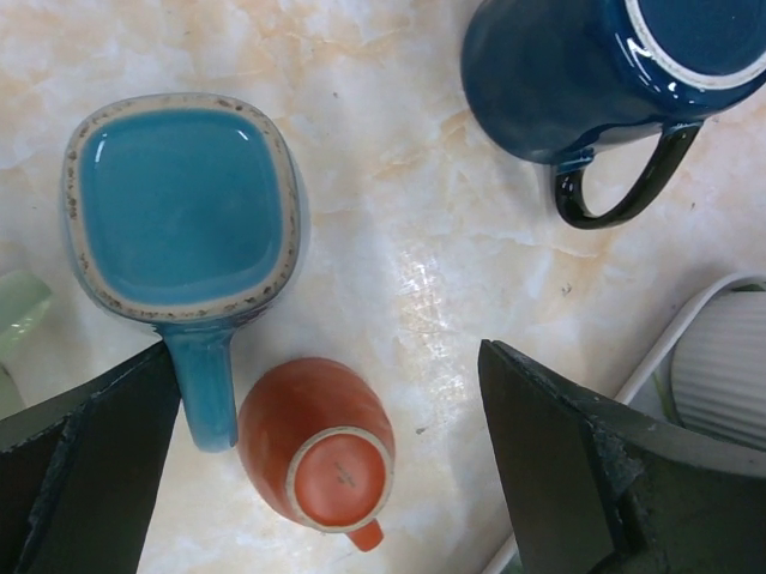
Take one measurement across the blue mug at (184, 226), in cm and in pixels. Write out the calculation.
Real span ~ 9.5 cm
Endpoints: (167, 94), (215, 451)
Span in the image = sqrt((215 - 167)**2 + (451 - 94)**2) = 360 px
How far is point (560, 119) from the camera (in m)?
0.202
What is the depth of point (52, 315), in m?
0.205
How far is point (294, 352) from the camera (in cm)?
22.8
